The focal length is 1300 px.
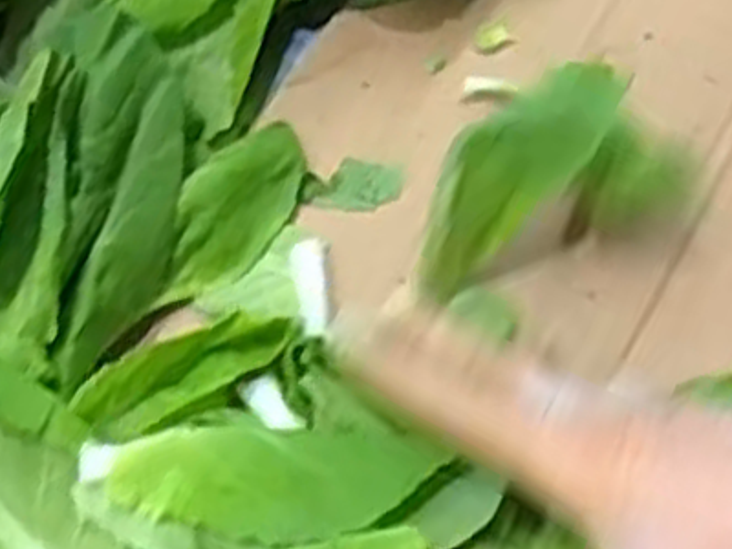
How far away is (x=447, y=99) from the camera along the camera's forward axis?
484 mm

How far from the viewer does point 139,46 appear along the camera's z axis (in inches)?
17.30

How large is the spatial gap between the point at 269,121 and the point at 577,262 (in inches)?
4.89

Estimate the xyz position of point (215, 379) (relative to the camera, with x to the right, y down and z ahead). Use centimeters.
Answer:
(-4.8, 3.3, 41.8)

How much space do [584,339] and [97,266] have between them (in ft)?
0.538

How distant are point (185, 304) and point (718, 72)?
0.216 metres

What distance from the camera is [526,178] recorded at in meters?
0.413

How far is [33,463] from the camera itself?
41.0 centimetres

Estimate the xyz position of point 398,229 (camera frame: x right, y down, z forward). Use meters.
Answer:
(0.012, -0.016, 0.468)

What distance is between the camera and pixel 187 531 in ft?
1.297

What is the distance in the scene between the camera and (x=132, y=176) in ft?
1.453

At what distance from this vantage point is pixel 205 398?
0.416 m

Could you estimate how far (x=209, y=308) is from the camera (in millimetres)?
457

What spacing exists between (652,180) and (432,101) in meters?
0.090

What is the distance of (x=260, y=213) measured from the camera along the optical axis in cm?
46.6

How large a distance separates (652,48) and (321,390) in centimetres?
19.1

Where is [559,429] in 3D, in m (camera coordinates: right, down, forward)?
(0.053, 0.042, 0.358)

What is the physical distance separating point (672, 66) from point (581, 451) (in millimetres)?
194
